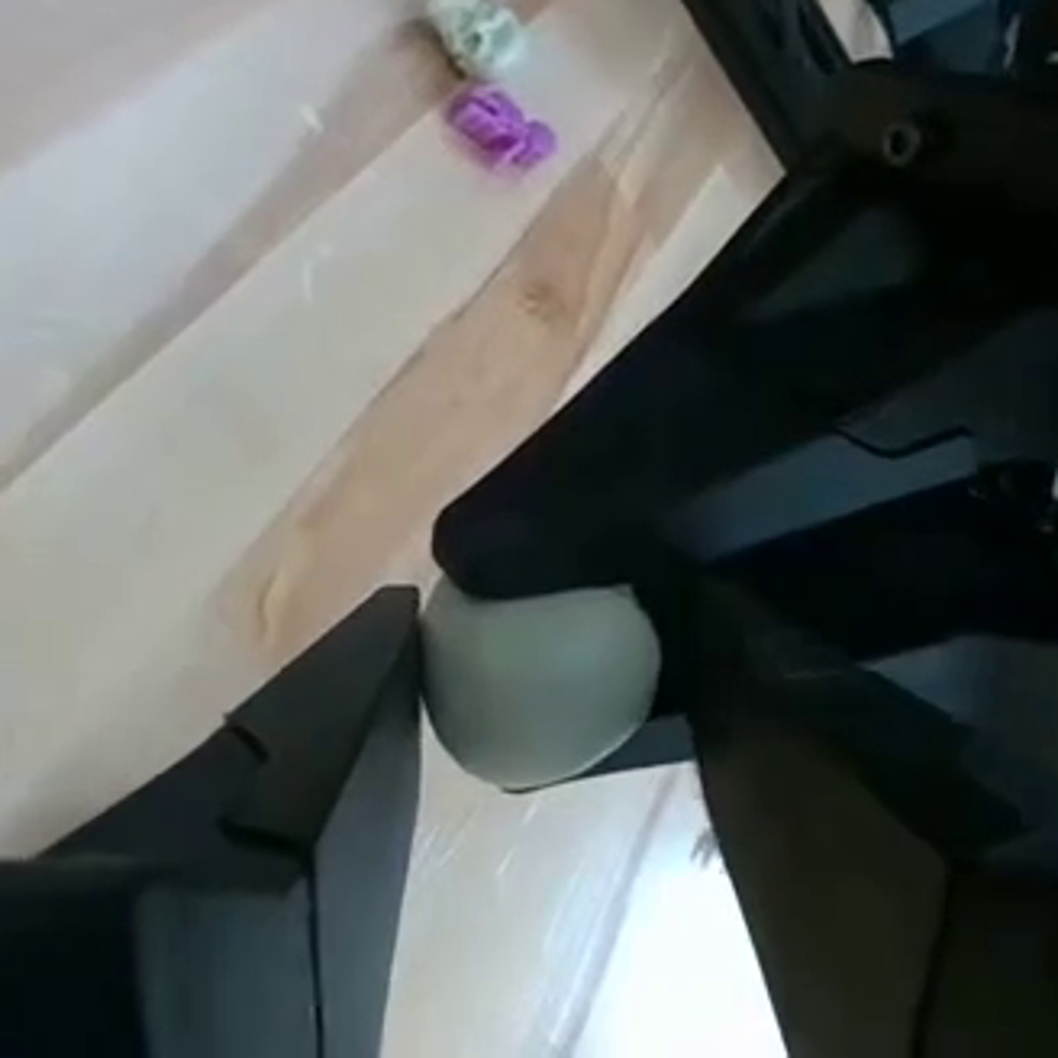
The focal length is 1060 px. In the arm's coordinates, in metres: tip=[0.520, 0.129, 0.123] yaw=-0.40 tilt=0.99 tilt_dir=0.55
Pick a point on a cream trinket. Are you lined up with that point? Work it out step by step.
Cream trinket: pixel (537, 682)
Spot straight below the gripper: (583, 650)
Offset right in the image ≈ -0.012 m
Offset up in the image ≈ -0.006 m
Image right, in the arm's axes = (cos(yaw), sin(yaw)) = (cos(-0.40), sin(-0.40)) = (0.921, -0.389)
Image up, in the arm's axes = (-sin(yaw), cos(yaw)) = (0.389, 0.921)
Move = offset right × image right + offset up × image up = -0.012 × (0.921, -0.389) + (-0.006) × (0.389, 0.921) = (-0.013, -0.001) m
New position = tip + move = (0.520, 0.129) + (-0.013, -0.001) = (0.507, 0.128) m
Length of the move = √((-0.013)² + (-0.001)²) = 0.013 m
Lined up (within 0.02 m)? 0.013 < 0.02, so yes
